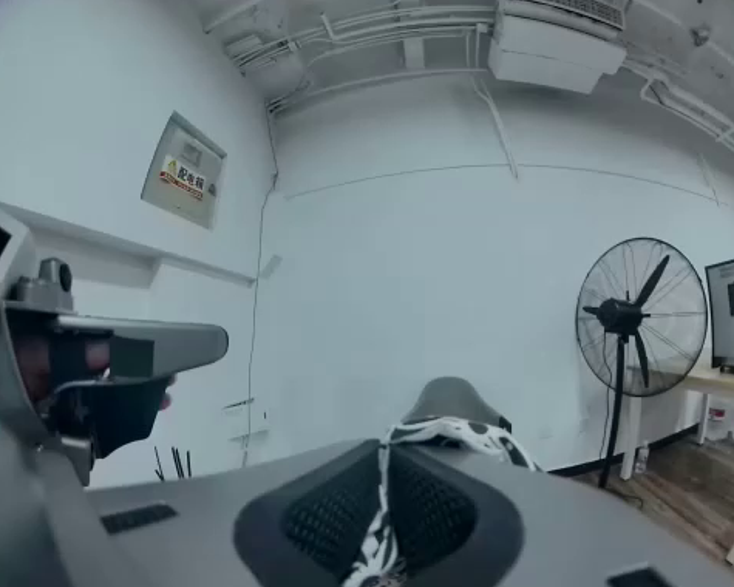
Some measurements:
[request] Find the depth of the spot at pixel (266,408).
a) 1.49 metres
b) 2.44 metres
[reply] a
[request] Find the depth of the spot at pixel (232,419).
a) 1.21 metres
b) 5.93 metres
c) 2.05 metres
d) 3.49 metres
[reply] a
[request] Find the depth of the spot at pixel (481,196).
a) 1.42 metres
b) 0.33 metres
c) 0.88 metres
d) 0.54 metres
[reply] a
[request] Find the depth of the spot at pixel (566,190).
a) 1.29 metres
b) 3.89 metres
c) 6.75 metres
d) 2.24 metres
[reply] a
